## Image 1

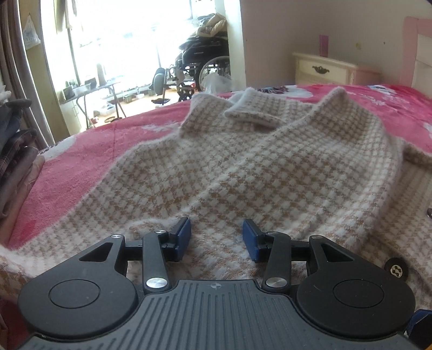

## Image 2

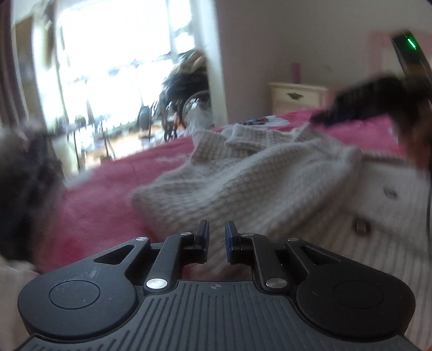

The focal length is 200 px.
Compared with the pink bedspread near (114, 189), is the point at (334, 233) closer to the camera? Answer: Yes.
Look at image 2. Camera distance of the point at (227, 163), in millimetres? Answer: 376 millimetres.
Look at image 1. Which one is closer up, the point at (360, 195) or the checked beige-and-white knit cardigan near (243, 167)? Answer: The point at (360, 195).
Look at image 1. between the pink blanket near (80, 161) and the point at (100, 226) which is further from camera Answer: The pink blanket near (80, 161).
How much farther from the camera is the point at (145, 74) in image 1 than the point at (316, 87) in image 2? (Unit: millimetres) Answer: 1365 millimetres.
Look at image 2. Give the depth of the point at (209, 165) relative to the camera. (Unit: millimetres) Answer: 379 millimetres.
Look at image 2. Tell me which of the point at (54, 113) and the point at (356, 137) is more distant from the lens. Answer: The point at (54, 113).
